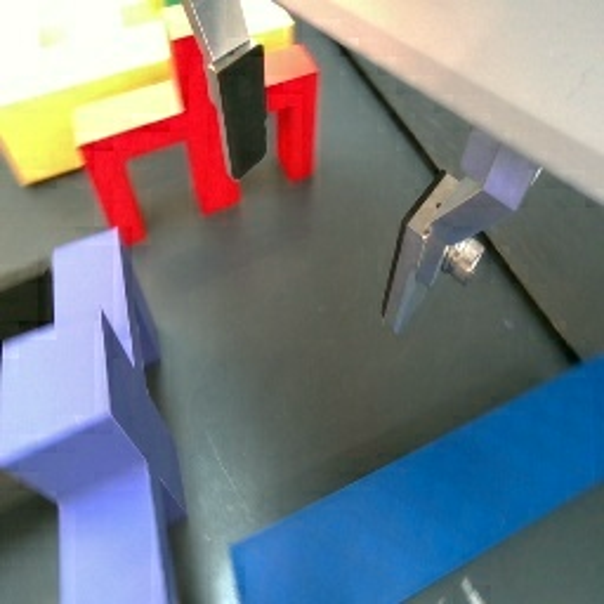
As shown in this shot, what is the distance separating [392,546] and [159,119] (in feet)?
0.693

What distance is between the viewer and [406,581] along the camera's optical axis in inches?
5.58

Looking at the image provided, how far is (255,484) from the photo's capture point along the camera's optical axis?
0.631 feet

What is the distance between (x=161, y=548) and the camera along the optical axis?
121 millimetres

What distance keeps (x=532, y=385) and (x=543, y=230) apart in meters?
0.079

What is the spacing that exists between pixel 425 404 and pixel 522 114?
176mm

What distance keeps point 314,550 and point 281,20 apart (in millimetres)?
296

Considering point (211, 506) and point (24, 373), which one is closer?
point (24, 373)

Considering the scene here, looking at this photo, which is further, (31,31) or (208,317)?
(31,31)

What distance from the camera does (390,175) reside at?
30.4 centimetres

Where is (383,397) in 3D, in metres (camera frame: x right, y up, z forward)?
(0.052, -0.042, 0.216)

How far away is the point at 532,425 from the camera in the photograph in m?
0.172

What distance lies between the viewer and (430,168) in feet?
1.012

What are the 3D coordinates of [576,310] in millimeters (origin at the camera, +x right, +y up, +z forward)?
(174, -4, 226)

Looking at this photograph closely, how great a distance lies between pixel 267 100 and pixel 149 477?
0.190m

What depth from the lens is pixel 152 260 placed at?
25.7 cm

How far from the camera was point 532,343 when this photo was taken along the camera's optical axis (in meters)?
0.236

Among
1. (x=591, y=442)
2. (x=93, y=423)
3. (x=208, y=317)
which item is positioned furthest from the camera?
(x=208, y=317)

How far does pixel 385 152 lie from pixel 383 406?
178 millimetres

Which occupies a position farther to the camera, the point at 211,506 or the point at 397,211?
the point at 397,211

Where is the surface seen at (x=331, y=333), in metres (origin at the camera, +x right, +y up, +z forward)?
(0.023, -0.015, 0.235)

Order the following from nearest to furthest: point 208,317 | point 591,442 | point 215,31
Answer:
point 215,31 → point 591,442 → point 208,317

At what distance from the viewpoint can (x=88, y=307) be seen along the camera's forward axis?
15.7 centimetres
